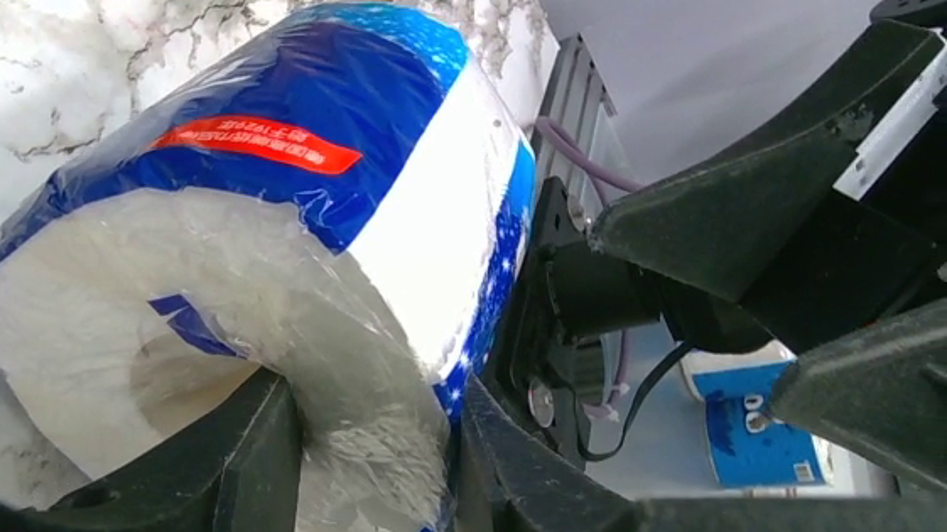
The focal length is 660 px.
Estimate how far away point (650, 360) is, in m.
0.587
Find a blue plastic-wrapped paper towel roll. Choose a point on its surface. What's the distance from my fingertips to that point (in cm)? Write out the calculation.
Where the fingertips would meet: at (383, 387), depth ≈ 14.9 cm
Blue plastic-wrapped paper towel roll: at (311, 215), depth ≈ 10.6 cm
Ahead = object depth - fingertip depth = 10.6 - 14.9 = -4.3 cm
Right of the fingertips ≈ -1.0 cm
Down from the fingertips ≈ -3.3 cm
Distance = sqrt(ahead^2 + right^2 + down^2) = sqrt((-4.3)^2 + (-1.0)^2 + (-3.3)^2) = 5.5 cm
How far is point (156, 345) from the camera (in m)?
0.129
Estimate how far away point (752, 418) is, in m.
0.684
